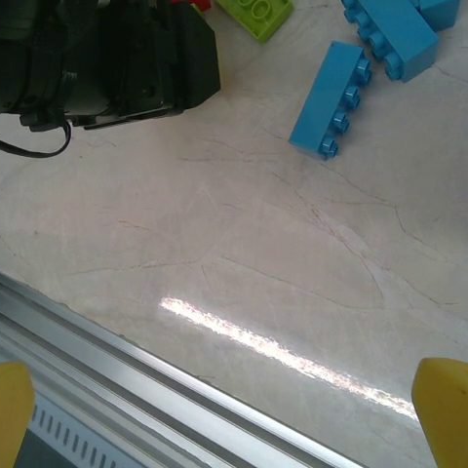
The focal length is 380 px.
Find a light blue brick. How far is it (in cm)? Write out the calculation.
Position in the image: (343, 73)
Edges: (309, 151), (357, 46)
Size in pixels = √((357 − 309)² + (151 − 46)²) = 115 px
True size ≈ 6.4 cm
Distance = focal length × true size ÷ size in pixels = 380 × 6.4 ÷ 115 = 21.1 cm
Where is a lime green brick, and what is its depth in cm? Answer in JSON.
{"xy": [261, 17], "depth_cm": 26.0}
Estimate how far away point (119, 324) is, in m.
0.32
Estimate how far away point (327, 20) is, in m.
0.26
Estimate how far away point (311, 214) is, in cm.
25.7
